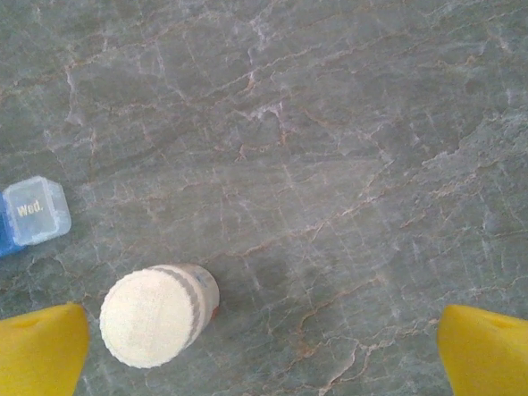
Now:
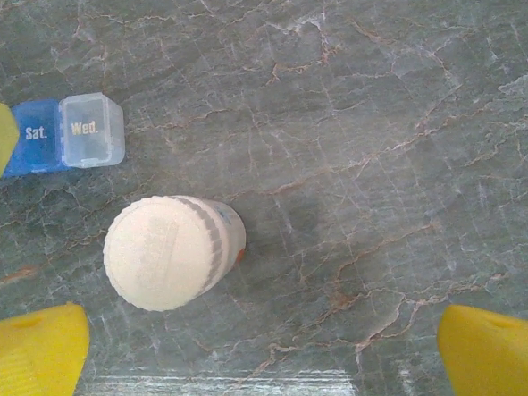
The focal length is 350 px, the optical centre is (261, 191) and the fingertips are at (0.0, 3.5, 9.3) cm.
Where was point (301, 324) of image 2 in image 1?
[270, 373]
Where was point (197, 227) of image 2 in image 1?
[179, 293]
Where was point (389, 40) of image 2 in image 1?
[334, 125]
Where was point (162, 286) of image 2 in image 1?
[151, 345]
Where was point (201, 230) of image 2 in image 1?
[183, 295]
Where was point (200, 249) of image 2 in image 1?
[183, 312]
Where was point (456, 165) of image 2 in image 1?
[393, 227]
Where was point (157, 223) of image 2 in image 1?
[147, 292]
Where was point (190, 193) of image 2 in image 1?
[170, 258]
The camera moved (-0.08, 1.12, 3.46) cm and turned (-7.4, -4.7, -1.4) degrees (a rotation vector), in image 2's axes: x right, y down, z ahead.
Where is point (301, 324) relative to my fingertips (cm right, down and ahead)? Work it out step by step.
Match in image 1: (270, 373)
Lens distortion: small
With the camera's turn undone = (270, 373) rotated by (7.4, 4.7, 1.4) degrees = (294, 320)
Disparity in x = 294 − 301 = -7 px, too small to triangulate
Depth by eye ≈ 19.7 cm
Right of the camera = (x − centre x) × depth ÷ focal length = (301 − 261) × 19.7 ÷ 350 = 2.3 cm
Down from the camera = (y − centre y) × depth ÷ focal length = (324 − 191) × 19.7 ÷ 350 = 7.5 cm
Offset = (right, down, depth) − fingertips = (2.3, 7.5, 19.7) − (0.0, 3.5, 9.3) = (2.3, 4.0, 10.4) cm
Would the fingertips close on that exact spot? no
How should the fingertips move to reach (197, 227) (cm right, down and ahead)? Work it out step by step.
Match in image 1: (179, 293)
Lens distortion: small
With the camera's turn undone = (179, 293) rotated by (7.4, 4.7, 1.4) degrees = (209, 243)
Disparity in y = 243 − 227 = 16 px
Pixels from centre = 243 − 191 = 52 px
Depth = (focal length × move down − pixels from centre × move ahead) ÷ disparity = (350 × 1.12 − 52 × 3.46) ÷ 16 = (392 − 179.92) ÷ 16 = 212.08 ÷ 16 = 13.3 cm
Right of the camera = (x − centre x) × depth ÷ focal length = (197 − 261) × 13.3 ÷ 350 = -2.4 cm
Down from the camera = (y − centre y) × depth ÷ focal length = (227 − 191) × 13.3 ÷ 350 = 1.4 cm
Offset = (right, down, depth) − fingertips = (-2.4, 1.4, 13.3) − (0.0, 3.5, 9.3) = (-2.4, -2.1, 4.0) cm
Would the fingertips close on that exact spot? no
